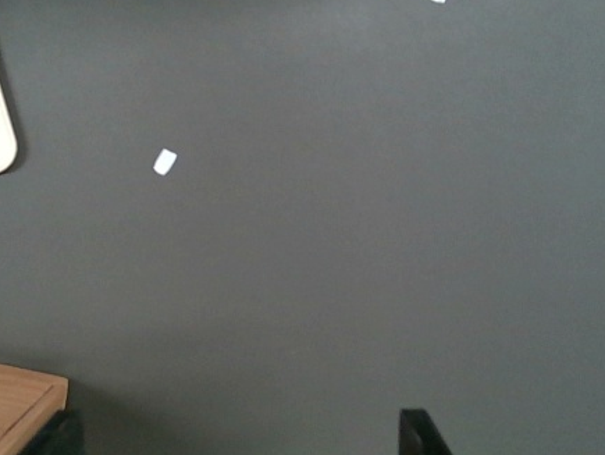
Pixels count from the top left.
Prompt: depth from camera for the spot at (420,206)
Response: About 67.7 cm

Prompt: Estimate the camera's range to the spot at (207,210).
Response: About 66.0 cm

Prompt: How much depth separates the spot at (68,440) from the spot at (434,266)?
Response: About 56.4 cm

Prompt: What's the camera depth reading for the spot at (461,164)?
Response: About 67.2 cm

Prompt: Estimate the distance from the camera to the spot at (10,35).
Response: About 61.6 cm

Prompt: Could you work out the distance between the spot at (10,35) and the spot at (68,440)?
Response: About 63.5 cm

